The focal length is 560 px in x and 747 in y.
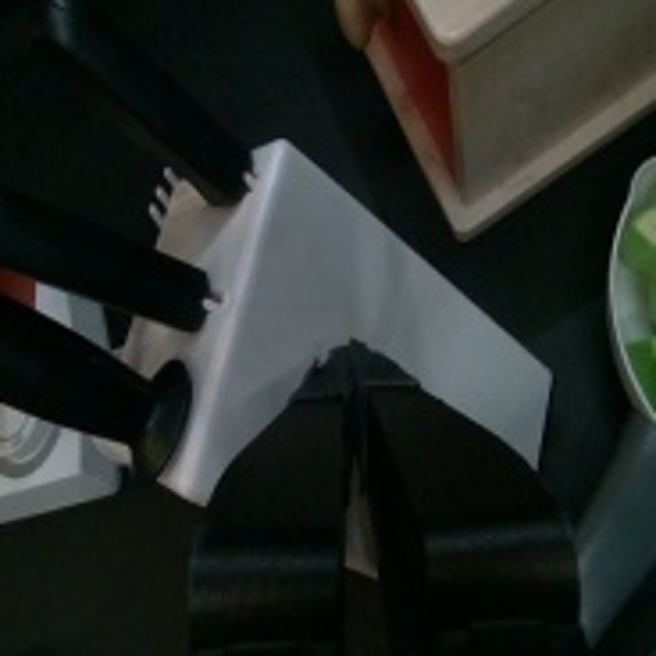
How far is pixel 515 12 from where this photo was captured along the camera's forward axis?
17.2 centimetres

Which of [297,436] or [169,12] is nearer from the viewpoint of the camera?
[297,436]

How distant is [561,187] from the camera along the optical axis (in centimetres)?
26.5

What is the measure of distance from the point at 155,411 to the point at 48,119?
0.328 metres

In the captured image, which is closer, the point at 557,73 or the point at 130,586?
the point at 557,73

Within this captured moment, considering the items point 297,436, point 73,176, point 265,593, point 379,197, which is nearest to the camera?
point 265,593

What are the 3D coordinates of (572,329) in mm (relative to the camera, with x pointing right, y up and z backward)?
(107, 0, -246)

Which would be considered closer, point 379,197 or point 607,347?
point 607,347

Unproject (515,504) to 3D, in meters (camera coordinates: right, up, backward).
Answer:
(0.026, -0.019, -0.080)

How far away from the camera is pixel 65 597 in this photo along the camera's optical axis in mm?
275

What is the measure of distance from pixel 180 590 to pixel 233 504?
0.202 meters

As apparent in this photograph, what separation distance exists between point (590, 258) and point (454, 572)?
8.34 inches

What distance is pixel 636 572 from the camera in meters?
0.201

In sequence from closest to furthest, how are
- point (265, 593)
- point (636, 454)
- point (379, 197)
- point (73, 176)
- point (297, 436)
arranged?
point (265, 593), point (297, 436), point (636, 454), point (379, 197), point (73, 176)

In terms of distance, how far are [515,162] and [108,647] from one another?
0.829ft

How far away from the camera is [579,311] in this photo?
0.247 meters

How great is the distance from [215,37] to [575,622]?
0.341 meters

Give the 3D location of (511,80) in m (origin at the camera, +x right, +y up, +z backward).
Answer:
(0.068, 0.069, -0.206)

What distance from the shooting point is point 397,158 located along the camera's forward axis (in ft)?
0.960

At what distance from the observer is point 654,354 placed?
0.197 meters

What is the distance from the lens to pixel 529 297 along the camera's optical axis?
25.4 cm

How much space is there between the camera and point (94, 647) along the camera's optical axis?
26.4cm
